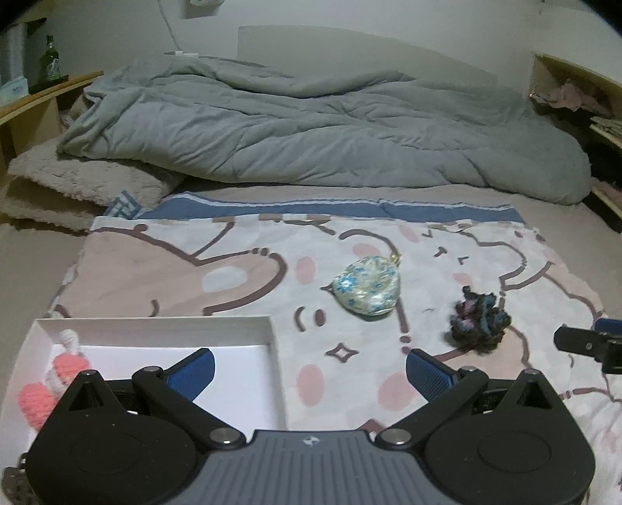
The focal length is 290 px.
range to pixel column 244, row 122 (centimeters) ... 56.0
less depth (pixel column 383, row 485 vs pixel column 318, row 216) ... pixel column 383, row 485
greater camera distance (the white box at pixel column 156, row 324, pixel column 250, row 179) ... pixel column 250, row 179
